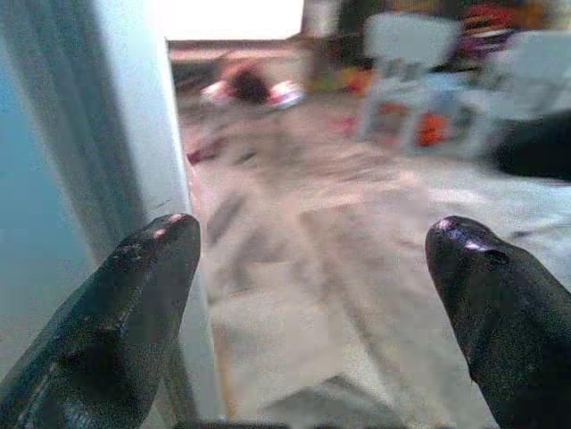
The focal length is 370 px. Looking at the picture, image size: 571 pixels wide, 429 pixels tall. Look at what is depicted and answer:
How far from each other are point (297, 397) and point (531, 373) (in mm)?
866

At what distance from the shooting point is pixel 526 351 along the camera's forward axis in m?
0.064

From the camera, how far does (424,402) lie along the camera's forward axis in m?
0.841

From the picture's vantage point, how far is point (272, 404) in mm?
820

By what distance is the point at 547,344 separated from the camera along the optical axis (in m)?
0.060

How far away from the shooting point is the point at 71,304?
0.063 m

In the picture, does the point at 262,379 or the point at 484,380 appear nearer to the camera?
the point at 484,380

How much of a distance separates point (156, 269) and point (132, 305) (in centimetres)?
1.0

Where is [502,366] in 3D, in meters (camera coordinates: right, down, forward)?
(0.041, 0.029, 0.070)

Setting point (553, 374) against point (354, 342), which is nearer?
point (553, 374)

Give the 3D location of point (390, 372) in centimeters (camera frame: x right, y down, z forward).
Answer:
(25.0, 38.7, 88.8)

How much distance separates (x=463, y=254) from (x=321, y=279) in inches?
41.09

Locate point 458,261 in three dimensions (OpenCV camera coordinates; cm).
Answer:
(4.0, 1.1, 8.5)

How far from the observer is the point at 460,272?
8.4 cm

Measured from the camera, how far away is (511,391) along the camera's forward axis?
0.068m

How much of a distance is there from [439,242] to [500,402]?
0.038m

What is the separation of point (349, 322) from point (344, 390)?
183mm

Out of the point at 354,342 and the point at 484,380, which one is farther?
the point at 354,342

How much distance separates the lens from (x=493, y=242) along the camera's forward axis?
80 millimetres

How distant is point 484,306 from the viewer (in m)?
0.075
